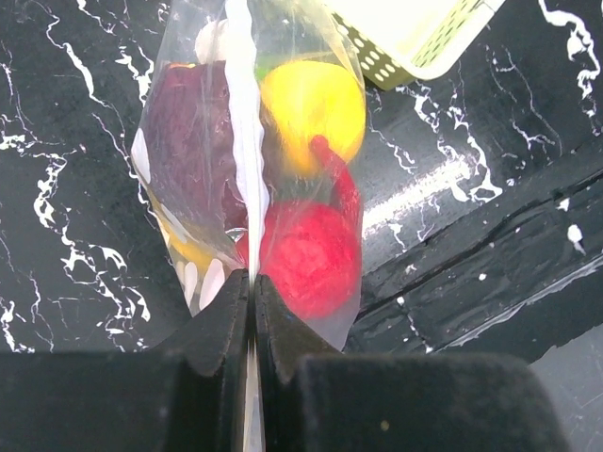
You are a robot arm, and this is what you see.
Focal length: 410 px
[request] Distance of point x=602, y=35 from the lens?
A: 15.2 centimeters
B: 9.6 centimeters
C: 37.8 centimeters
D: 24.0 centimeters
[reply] C
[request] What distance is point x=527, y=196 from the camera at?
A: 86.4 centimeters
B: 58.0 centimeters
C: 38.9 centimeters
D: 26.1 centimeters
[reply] C
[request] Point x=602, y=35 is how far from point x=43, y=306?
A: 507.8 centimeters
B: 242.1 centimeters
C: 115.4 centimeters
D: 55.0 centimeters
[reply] D
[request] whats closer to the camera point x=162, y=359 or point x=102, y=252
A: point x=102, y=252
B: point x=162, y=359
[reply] B
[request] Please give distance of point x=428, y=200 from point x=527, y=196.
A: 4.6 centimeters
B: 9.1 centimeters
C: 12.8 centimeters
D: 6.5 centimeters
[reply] B
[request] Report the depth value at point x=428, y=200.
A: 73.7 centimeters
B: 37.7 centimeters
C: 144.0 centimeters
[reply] B
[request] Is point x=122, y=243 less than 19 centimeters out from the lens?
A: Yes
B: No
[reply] B
